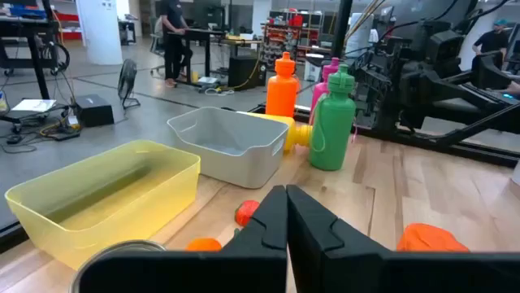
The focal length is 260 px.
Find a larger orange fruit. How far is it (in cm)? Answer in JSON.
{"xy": [430, 238], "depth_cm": 27.1}
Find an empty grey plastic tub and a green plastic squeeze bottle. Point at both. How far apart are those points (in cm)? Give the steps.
Empty grey plastic tub: pixel (231, 146), depth ≈ 56.5 cm
Green plastic squeeze bottle: pixel (332, 122), depth ≈ 47.4 cm
Gap across the image ≈ 19.6 cm
Depth gap = 56.5 - 47.4 = 9.1 cm
Distance = √(gap across the image² + depth gap²) = √(19.6² + 9.1²) = 21.6 cm
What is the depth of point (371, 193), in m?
0.455
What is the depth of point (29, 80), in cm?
395.6
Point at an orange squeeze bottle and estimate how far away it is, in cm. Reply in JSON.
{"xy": [283, 88], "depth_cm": 62.8}
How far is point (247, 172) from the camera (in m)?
0.417
